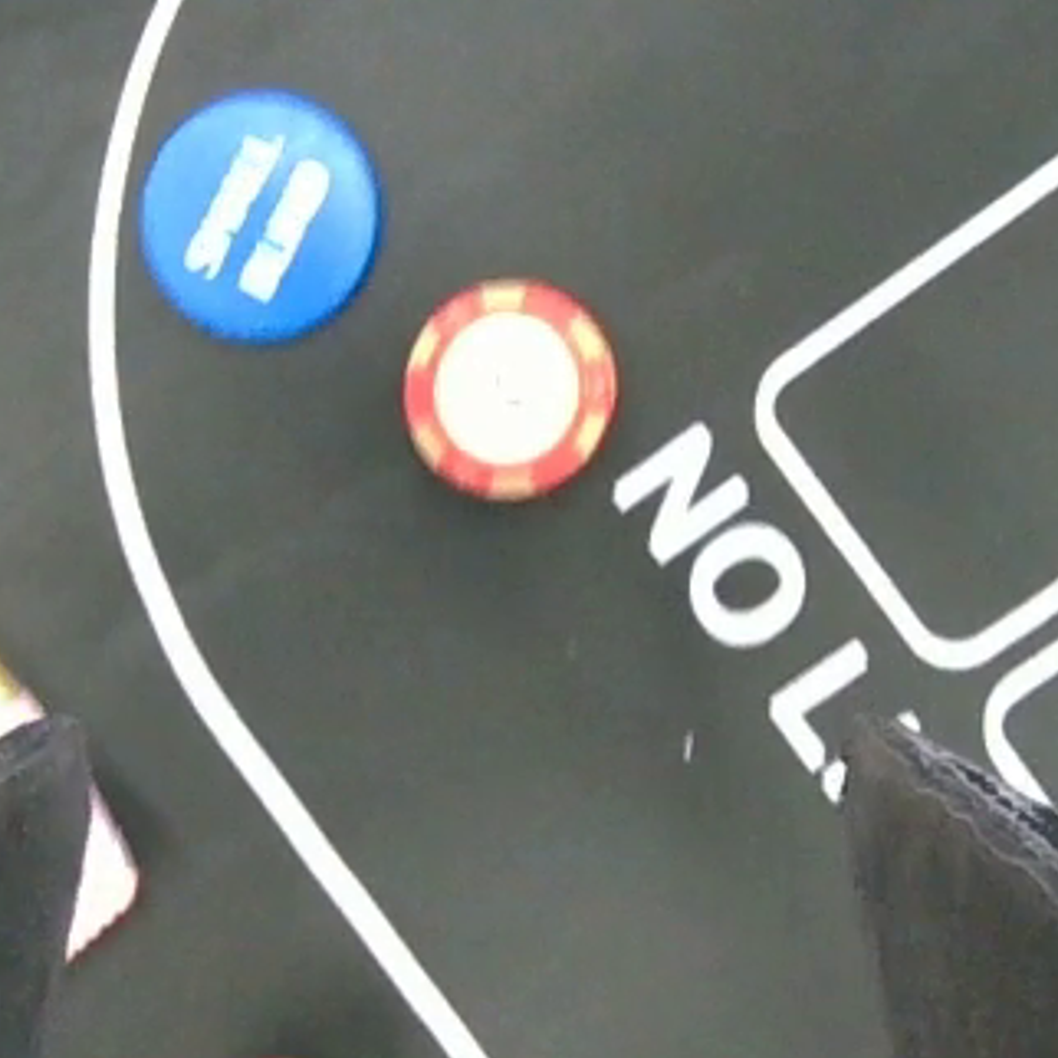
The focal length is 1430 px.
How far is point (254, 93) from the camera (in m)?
0.288
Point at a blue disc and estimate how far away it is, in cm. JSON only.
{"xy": [257, 208], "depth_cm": 29.0}
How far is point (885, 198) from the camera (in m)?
0.283
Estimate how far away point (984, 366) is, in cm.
28.4
